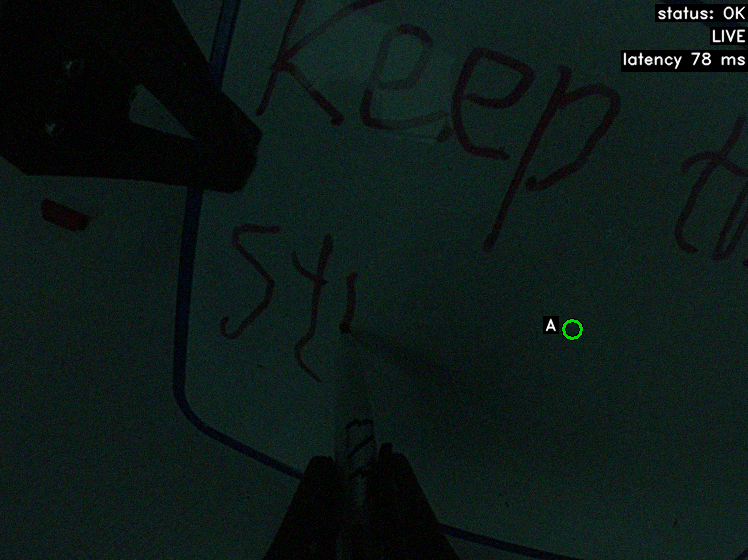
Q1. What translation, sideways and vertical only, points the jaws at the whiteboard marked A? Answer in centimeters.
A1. 6.5 to the right, 1.1 up

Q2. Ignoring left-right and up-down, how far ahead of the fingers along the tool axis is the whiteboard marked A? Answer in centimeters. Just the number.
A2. 4.1

